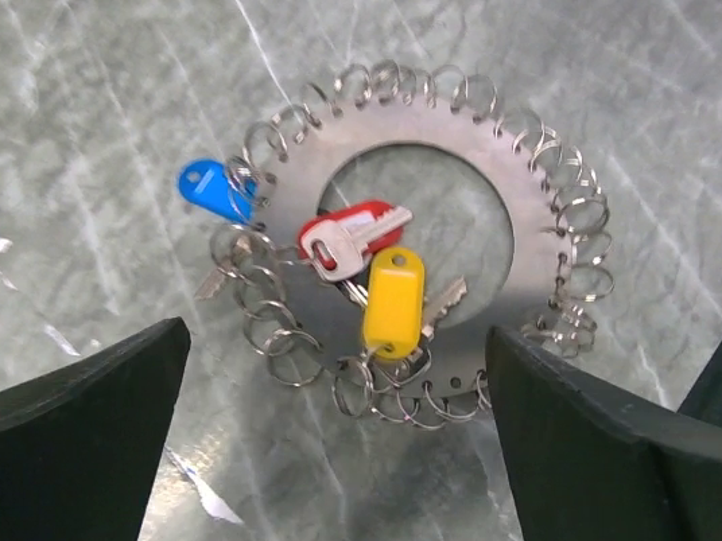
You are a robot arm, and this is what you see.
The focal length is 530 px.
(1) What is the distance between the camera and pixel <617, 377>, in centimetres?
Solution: 21.8cm.
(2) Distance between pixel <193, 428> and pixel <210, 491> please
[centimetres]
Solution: 2.4cm.
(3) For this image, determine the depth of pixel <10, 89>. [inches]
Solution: 9.6in.
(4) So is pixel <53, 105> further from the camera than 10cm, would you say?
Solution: Yes.
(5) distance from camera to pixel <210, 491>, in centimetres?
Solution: 19.2cm.
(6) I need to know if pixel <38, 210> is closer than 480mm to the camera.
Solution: Yes.
